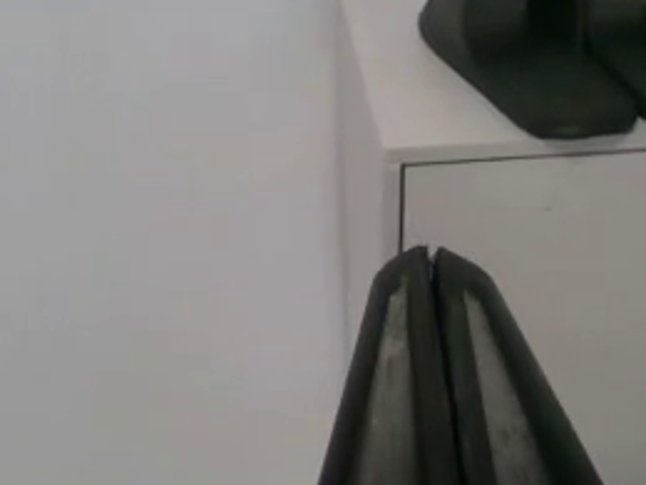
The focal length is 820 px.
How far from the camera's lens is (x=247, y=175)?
1.966ft

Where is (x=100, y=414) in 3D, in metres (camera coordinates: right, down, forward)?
(-0.195, 0.151, 0.711)

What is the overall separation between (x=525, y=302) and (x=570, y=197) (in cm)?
5.9

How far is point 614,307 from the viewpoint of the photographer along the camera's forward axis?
1.315 feet

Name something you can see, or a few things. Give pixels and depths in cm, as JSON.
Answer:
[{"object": "white cabinet", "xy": [592, 327], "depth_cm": 40.7}]

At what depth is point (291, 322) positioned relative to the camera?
67.3 centimetres

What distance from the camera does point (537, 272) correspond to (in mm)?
379

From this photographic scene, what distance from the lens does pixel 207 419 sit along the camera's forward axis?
0.726m

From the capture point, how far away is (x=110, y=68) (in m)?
0.550

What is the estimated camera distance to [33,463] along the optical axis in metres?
0.735

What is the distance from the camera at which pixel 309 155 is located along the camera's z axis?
0.594 m

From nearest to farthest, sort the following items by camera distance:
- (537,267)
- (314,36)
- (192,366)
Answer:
(537,267), (314,36), (192,366)

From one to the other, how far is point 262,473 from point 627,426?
41.3 cm

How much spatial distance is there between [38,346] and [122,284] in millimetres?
95

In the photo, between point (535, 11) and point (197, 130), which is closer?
point (535, 11)

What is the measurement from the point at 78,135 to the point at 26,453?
0.322m

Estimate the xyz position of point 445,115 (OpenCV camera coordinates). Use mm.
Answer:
(53, -54, 355)
